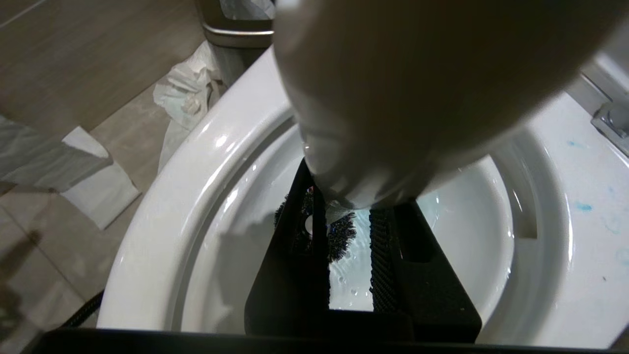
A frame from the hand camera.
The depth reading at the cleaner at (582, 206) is 28 cm.
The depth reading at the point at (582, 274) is 27 cm.
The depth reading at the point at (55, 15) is 46 cm.
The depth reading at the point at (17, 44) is 46 cm.
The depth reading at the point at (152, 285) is 24 cm.
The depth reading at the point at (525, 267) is 32 cm.
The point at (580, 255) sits 28 cm from the camera.
